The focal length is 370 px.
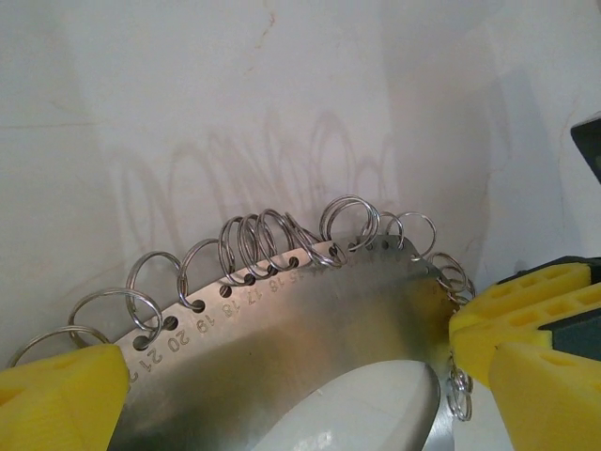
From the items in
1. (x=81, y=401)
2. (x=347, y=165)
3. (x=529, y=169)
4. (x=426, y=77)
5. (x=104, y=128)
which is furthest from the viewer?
(x=529, y=169)

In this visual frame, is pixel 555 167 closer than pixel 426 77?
No

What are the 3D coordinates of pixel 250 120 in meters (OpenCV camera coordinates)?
(-0.020, -0.041, 0.146)

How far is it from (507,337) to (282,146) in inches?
4.37

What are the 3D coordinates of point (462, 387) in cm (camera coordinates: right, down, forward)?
(7.8, 7.9, 17.7)

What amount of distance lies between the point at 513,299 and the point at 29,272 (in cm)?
17.7

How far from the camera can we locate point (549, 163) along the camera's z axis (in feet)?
0.973

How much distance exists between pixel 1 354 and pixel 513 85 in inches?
13.64

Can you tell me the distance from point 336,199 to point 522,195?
171 millimetres

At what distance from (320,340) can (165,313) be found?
59 mm

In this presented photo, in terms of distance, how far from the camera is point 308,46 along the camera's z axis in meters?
0.173

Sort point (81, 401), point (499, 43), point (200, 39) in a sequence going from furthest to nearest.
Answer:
point (499, 43), point (200, 39), point (81, 401)

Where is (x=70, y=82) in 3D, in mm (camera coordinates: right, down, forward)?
(-71, -44, 113)

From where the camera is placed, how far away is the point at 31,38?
109 millimetres

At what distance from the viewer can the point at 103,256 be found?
107 millimetres

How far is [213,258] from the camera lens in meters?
0.126

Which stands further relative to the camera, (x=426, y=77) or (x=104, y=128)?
(x=426, y=77)

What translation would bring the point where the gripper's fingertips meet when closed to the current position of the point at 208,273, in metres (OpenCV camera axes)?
(-0.033, -0.018, 0.030)

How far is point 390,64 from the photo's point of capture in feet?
0.675

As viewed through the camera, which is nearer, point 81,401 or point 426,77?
point 81,401

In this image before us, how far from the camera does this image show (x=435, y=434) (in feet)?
0.537

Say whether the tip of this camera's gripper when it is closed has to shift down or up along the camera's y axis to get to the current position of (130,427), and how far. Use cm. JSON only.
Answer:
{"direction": "down", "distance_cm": 2.2}

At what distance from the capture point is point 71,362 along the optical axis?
8.2cm

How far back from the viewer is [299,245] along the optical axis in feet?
0.477

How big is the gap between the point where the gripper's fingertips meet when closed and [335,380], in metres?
0.055

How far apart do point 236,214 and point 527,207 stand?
22.2 cm

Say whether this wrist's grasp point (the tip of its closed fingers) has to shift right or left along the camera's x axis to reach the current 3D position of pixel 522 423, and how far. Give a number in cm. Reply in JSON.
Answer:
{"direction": "right", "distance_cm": 4.8}
